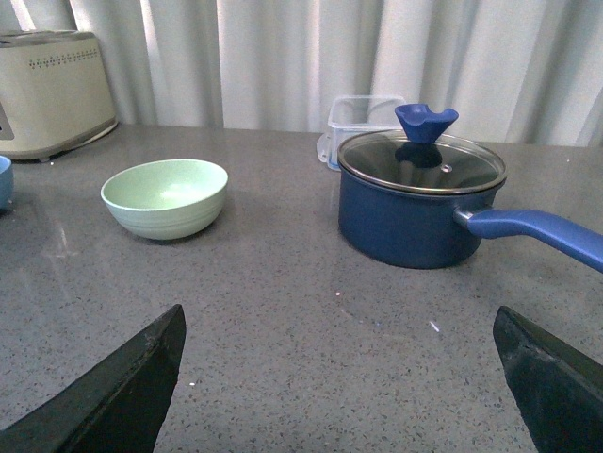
camera range to the spot at pixel (473, 315)	32.2 cm.
distance camera to the spot at pixel (56, 212)	47.4 cm.
the spot at pixel (46, 427) distance from viewpoint	6.0 cm.
camera depth of the spot at pixel (112, 355)	7.8 cm.
